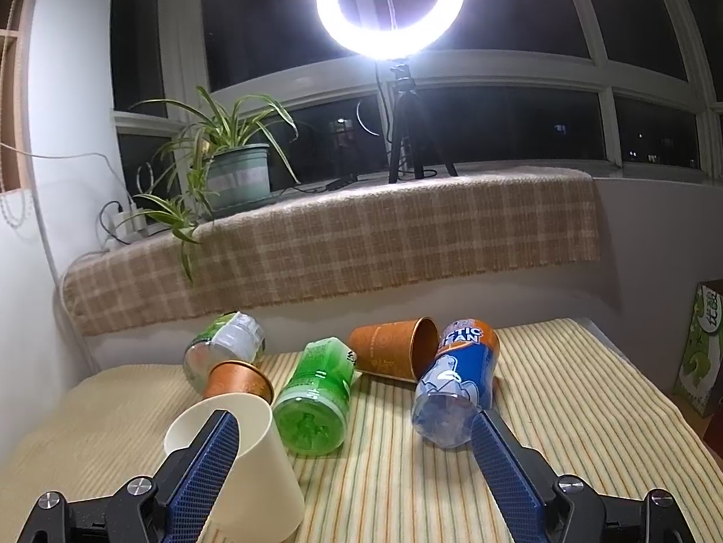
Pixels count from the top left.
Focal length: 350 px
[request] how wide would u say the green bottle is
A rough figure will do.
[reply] 2 in.
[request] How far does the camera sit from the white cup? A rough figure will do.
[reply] 7 in.
